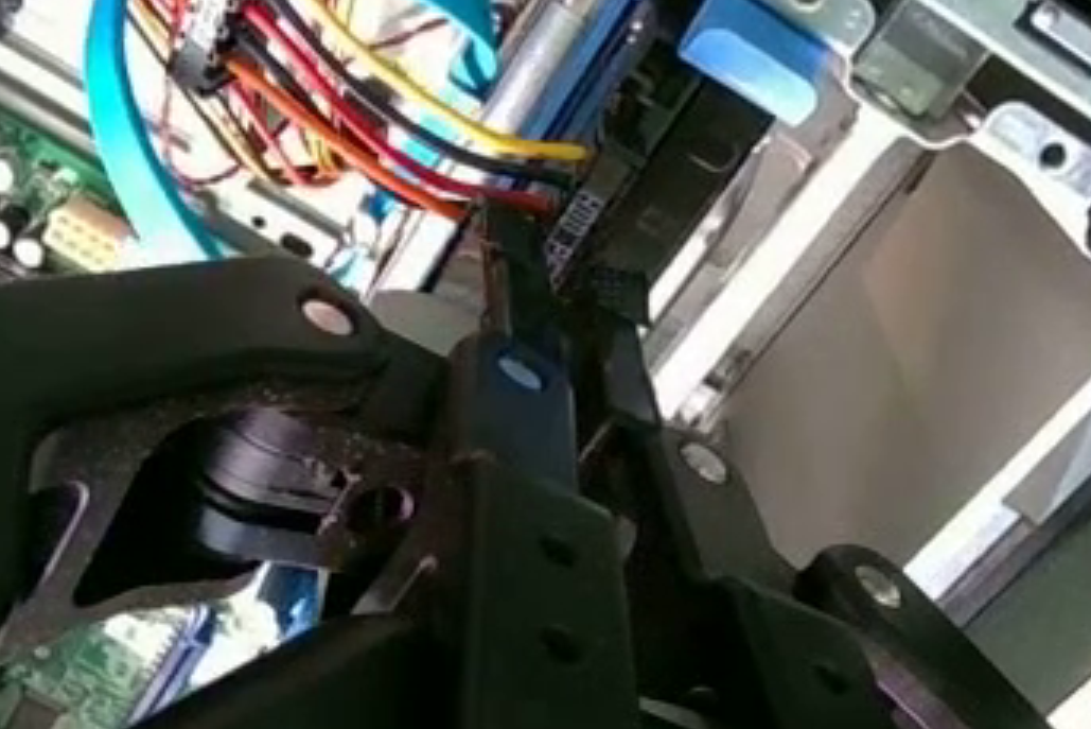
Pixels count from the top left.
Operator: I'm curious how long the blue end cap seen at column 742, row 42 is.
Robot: Approx. 0.6 in.
